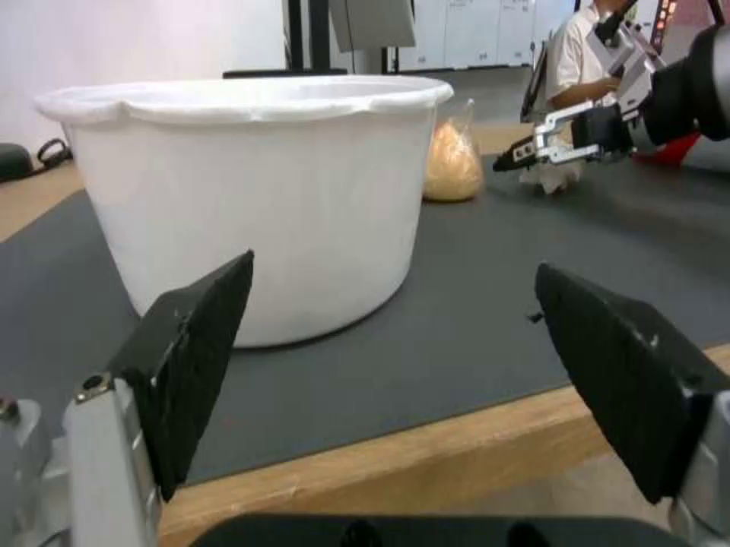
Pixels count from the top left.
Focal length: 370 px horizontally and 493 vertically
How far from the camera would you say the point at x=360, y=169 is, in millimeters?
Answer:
159 millimeters
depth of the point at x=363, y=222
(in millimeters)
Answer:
173 millimeters
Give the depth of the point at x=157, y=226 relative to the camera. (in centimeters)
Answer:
15.9 centimeters
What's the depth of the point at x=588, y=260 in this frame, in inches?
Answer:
10.7 inches
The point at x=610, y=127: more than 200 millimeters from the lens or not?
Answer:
Yes
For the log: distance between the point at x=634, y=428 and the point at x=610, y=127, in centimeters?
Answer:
34.6 centimeters
